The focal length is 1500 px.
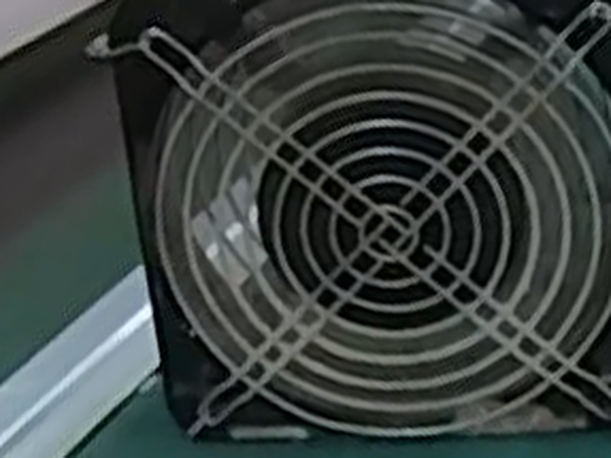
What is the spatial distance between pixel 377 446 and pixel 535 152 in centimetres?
10.9

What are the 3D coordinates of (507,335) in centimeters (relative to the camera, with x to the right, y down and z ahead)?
(6.0, 3.2, 44.6)

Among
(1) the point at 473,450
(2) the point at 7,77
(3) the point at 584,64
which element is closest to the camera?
(3) the point at 584,64

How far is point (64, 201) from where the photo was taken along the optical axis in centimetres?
68.4

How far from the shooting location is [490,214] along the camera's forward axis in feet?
1.418

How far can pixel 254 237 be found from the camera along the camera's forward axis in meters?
0.445

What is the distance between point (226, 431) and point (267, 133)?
0.104 metres

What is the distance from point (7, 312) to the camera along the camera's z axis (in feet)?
2.199

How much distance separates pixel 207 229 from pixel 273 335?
39mm

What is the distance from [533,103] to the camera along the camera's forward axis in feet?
1.353

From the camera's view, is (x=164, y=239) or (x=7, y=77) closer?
(x=164, y=239)

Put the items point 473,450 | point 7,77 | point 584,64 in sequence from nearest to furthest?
point 584,64
point 473,450
point 7,77

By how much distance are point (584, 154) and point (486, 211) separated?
0.107 feet

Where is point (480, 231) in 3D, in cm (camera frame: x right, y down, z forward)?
(5.1, 0.1, 43.5)

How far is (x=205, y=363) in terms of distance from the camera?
468 millimetres

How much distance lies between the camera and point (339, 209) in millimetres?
435

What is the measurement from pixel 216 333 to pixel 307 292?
3.3 centimetres

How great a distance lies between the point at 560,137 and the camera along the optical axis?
420 mm

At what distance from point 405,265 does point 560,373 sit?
5.9 centimetres

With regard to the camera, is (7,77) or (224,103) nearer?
(224,103)

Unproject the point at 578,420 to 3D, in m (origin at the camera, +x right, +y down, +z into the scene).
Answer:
(0.084, 0.059, 0.461)

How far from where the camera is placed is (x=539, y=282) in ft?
1.450
